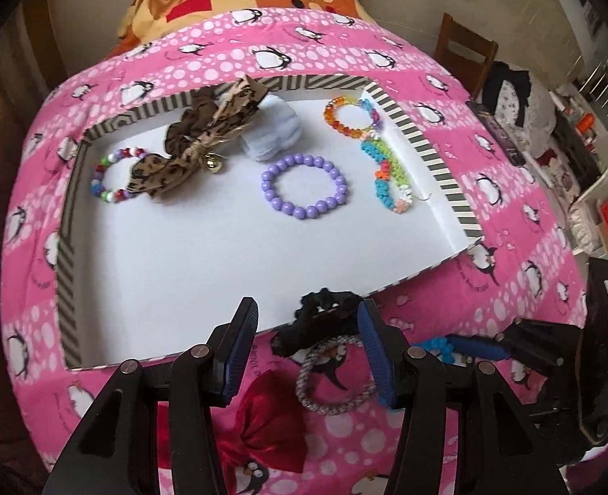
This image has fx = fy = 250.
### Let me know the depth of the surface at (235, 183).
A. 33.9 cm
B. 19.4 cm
B. 19.4 cm

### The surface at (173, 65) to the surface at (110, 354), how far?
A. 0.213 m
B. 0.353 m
B. 0.353 m

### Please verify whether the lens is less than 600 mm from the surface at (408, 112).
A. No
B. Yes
B. Yes

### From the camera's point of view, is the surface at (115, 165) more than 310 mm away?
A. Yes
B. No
B. No

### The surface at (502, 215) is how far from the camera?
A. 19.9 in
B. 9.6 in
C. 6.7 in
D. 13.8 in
B. 9.6 in

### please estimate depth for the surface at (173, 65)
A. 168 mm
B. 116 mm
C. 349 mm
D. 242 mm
D. 242 mm

